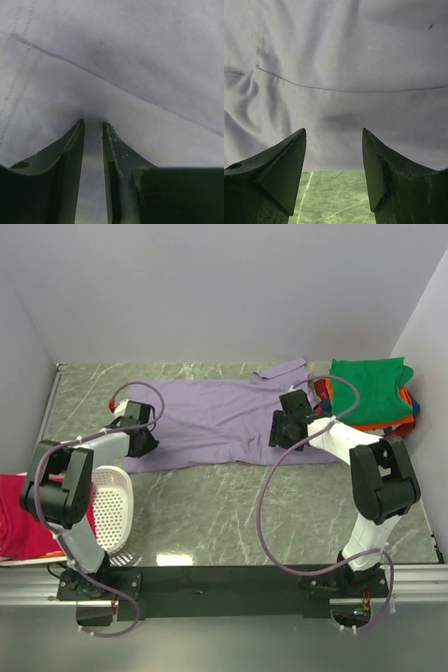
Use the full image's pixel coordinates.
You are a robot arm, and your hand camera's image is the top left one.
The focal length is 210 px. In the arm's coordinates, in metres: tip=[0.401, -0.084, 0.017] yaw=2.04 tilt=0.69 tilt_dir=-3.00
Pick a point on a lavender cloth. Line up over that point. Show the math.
Lavender cloth: pixel (144, 40)
Spot straight below the gripper: (91, 124)
Offset right in the image: about 0.037 m
Offset up in the image: about 0.059 m
Image right, in the arm's axes = (cos(yaw), sin(yaw)) = (cos(2.04), sin(2.04)) = (-0.452, 0.892)
Image up, in the arm's axes = (-sin(yaw), cos(yaw)) = (-0.892, -0.452)
Move = offset right * image right + offset up * image up = 0.037 * (-0.452, 0.892) + 0.059 * (-0.892, -0.452) = (-0.069, 0.006) m
Target = tip + move = (0.401, -0.084) + (-0.069, 0.006) = (0.332, -0.078) m
Distance to move = sqrt((-0.069)^2 + 0.006^2) = 0.069 m
Already lined up (within 0.02 m)? 0.069 >= 0.02, so no
